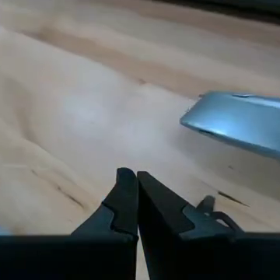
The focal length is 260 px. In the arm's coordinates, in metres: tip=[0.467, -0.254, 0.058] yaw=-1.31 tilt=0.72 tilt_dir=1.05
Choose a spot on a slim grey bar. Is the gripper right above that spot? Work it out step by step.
Slim grey bar: at (277, 136)
Where the gripper would land: (181, 180)
Error right in the picture: about 0.052 m
Error up in the picture: about 0.022 m
Picture right, in the arm's axes = (cos(yaw), sin(yaw)) = (cos(-1.31), sin(-1.31)) = (0.258, -0.966)
Picture up, in the arm's axes = (-sin(yaw), cos(yaw)) = (0.966, 0.258)
Move = error right * picture right + error up * picture up = 0.052 * (0.258, -0.966) + 0.022 * (0.966, 0.258) = (0.035, -0.045) m
Goal = tip + move = (0.467, -0.254) + (0.035, -0.045) = (0.502, -0.299) m
Length of the move = sqrt(0.035^2 + (-0.045)^2) = 0.057 m
Lined up (within 0.02 m)? 0.057 >= 0.02, so no
